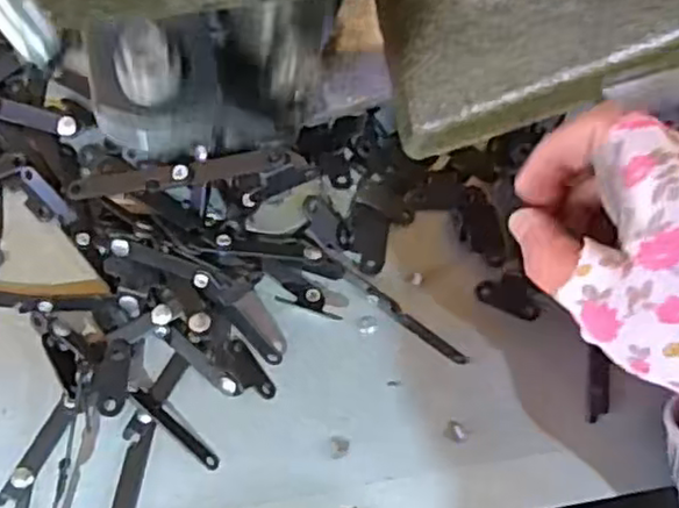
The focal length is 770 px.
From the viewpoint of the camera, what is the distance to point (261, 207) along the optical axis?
332mm

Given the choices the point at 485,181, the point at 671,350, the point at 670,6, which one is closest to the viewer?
the point at 670,6

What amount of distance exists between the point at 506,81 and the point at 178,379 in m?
0.211

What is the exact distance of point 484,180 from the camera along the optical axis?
35.6 centimetres

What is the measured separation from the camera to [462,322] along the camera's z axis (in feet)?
1.115

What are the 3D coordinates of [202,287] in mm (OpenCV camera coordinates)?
(-56, 14, 313)

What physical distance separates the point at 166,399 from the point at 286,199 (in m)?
0.099

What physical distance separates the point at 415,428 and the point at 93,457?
136mm

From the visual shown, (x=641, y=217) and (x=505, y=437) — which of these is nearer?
(x=641, y=217)

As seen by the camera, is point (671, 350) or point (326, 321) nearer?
point (671, 350)

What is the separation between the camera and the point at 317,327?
1.101 ft

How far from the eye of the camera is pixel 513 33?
0.162 meters

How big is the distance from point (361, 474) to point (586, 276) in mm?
125

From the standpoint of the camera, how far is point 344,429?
32.9 centimetres

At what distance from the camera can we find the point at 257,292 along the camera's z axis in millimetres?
337

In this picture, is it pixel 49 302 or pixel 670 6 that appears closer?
pixel 670 6

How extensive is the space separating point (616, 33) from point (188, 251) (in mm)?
203

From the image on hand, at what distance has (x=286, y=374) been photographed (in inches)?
13.02

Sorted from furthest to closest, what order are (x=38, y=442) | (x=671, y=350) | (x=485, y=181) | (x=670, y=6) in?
(x=485, y=181) → (x=38, y=442) → (x=671, y=350) → (x=670, y=6)

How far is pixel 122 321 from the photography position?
12.60 inches

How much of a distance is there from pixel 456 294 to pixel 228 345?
0.102m

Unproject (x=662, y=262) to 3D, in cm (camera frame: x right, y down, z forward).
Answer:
(10.8, 0.3, 26.5)

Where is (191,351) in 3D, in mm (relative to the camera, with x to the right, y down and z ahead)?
(-63, 42, 325)
